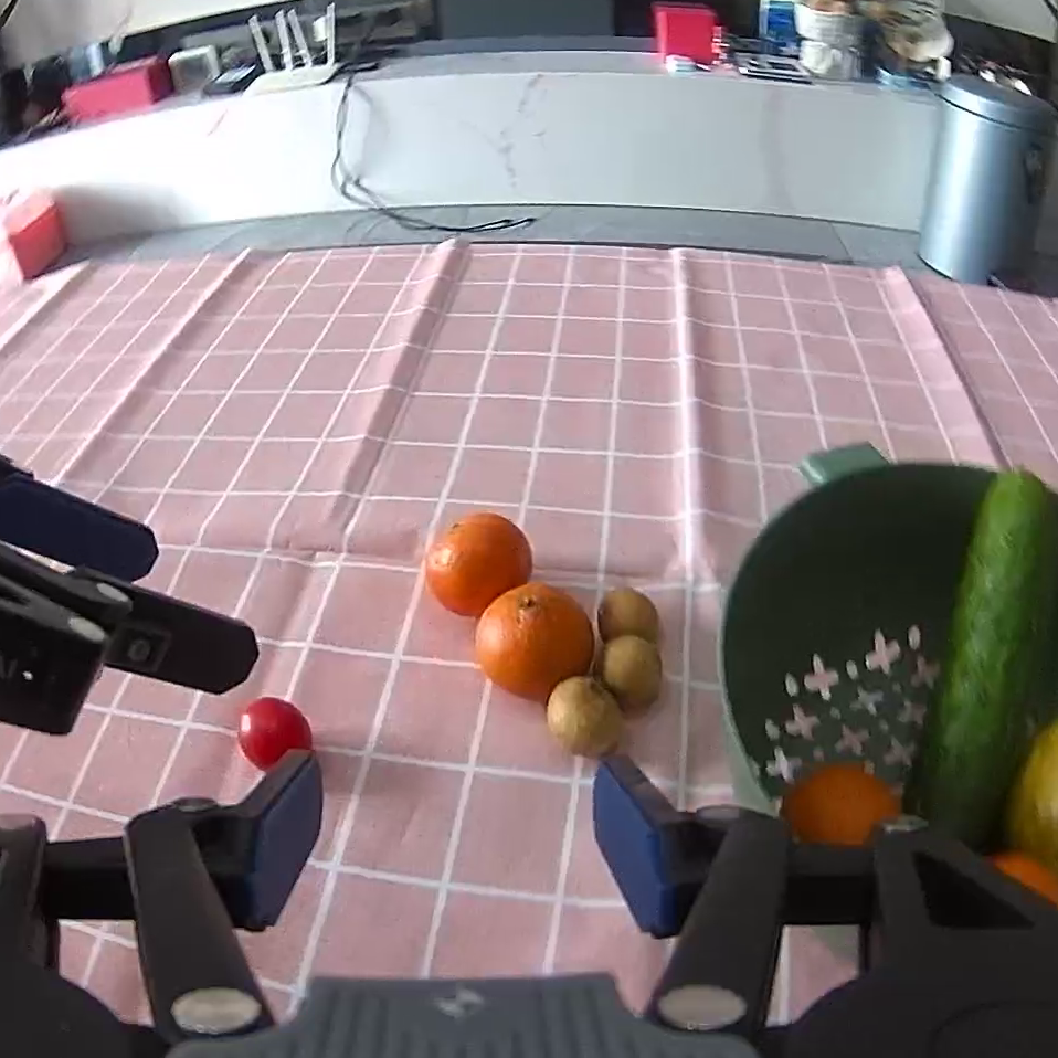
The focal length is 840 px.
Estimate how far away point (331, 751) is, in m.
0.306
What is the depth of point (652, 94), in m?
1.425
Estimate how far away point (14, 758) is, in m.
0.313
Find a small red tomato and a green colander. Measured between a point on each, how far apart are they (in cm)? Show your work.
Small red tomato: at (274, 726), depth: about 29.1 cm
Green colander: at (838, 605), depth: about 29.2 cm
Gap in the image plane: about 21.4 cm
Depth gap = 29.2 - 29.1 = 0.1 cm
Total distance = sqrt(gap in the image plane^2 + depth gap^2) = sqrt(21.4^2 + 0.1^2) = 21.4 cm
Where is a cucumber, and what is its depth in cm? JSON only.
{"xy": [980, 716], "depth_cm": 22.6}
